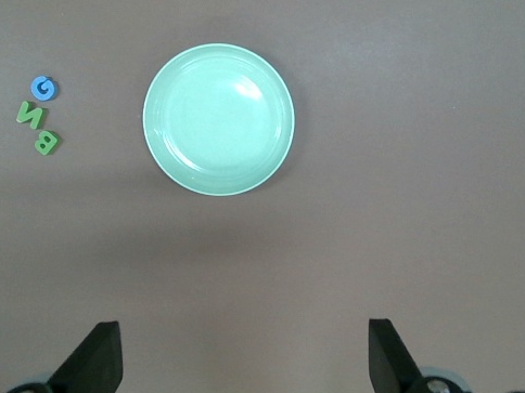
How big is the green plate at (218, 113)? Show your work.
Real span ≈ 19.9 cm
Edge pixels: (218, 43), (218, 195)
Span in pixels = 195 - 43 = 152 px
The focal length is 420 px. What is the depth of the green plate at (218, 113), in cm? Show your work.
Distance from the camera = focal length · real span / span in pixels = 420 · 19.9 / 152 = 55.0 cm
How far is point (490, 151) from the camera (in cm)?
56.9
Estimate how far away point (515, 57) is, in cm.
54.9
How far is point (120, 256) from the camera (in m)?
0.608
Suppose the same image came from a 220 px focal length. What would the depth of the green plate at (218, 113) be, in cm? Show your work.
Distance from the camera = focal length · real span / span in pixels = 220 · 19.9 / 152 = 28.8 cm
